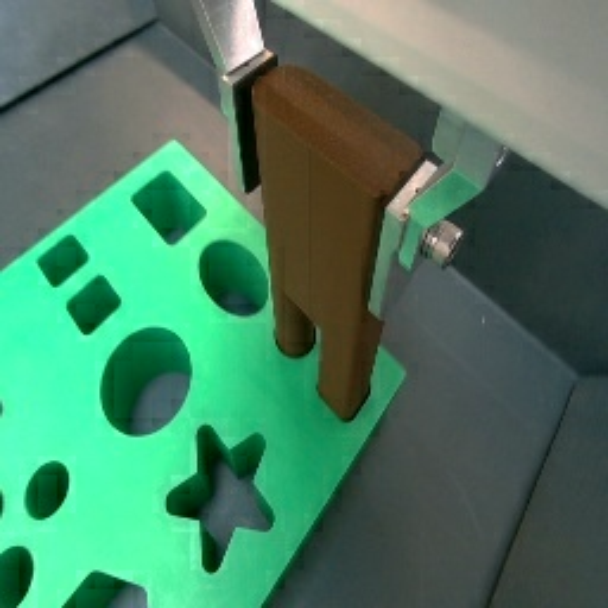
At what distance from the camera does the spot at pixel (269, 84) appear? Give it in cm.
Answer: 13.2 centimeters.
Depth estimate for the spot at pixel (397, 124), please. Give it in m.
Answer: 0.308 meters.
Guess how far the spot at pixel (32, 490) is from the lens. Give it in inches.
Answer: 7.8 inches.
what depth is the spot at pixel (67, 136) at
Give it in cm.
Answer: 38.3 centimeters.
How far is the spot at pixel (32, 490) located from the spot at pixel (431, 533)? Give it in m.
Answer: 0.238 meters.
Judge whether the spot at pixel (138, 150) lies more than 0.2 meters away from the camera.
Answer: Yep.
